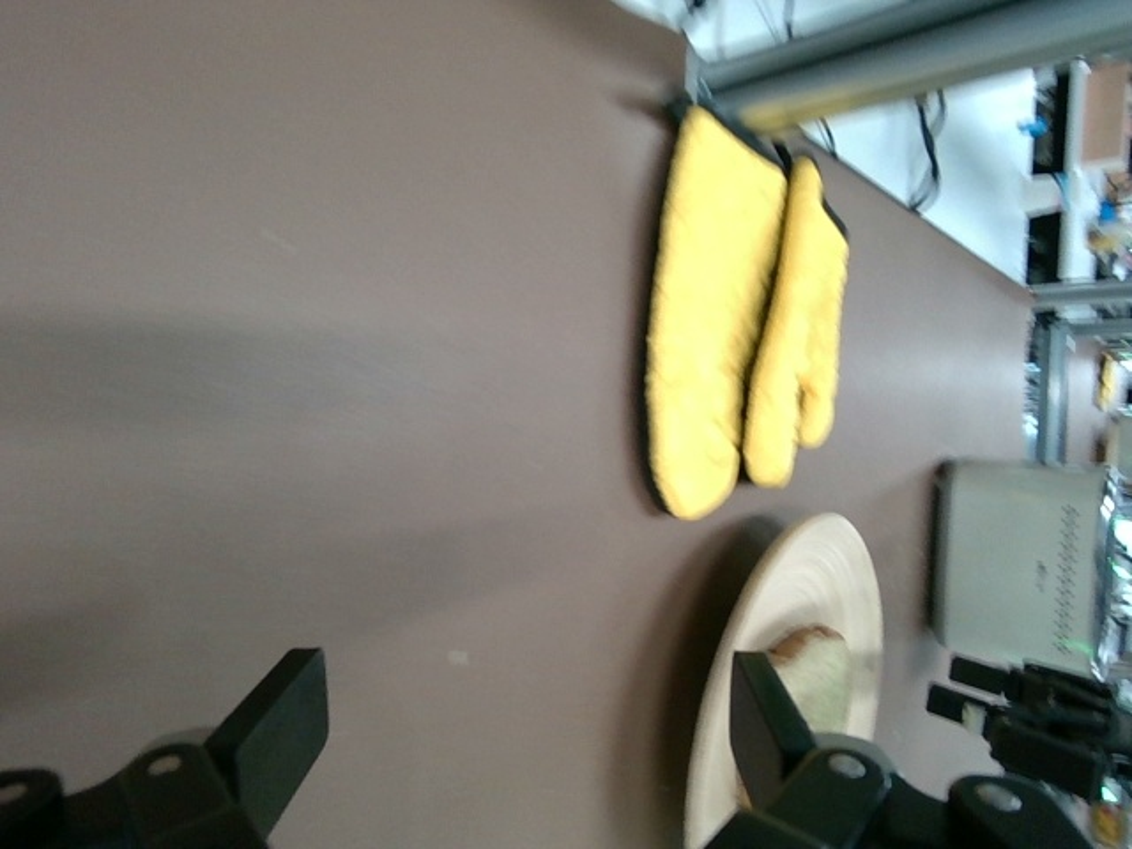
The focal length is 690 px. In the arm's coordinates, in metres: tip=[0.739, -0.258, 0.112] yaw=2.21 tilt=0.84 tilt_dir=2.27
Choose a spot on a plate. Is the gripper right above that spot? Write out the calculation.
Plate: pixel (814, 586)
Spot straight below the gripper: (302, 604)
Gap right in the picture: about 0.396 m
Gap up in the picture: about -0.074 m (as if seen from straight overhead; perspective puts the point's pixel above the landing spot)
Picture right, in the arm's axes = (cos(yaw), sin(yaw)) = (cos(2.21), sin(2.21)) = (-0.597, 0.803)
Picture up, in the arm's axes = (-sin(yaw), cos(yaw)) = (-0.803, -0.597)
Move = gap right * picture right + gap up * picture up = 0.396 * (-0.597, 0.803) + (-0.074) * (-0.803, -0.597) = (-0.177, 0.362) m
Target = tip + move = (0.739, -0.258) + (-0.177, 0.362) = (0.562, 0.104) m
Distance to move = sqrt((-0.177)^2 + 0.362^2) = 0.403 m
Lined up (within 0.02 m)? 0.403 >= 0.02, so no
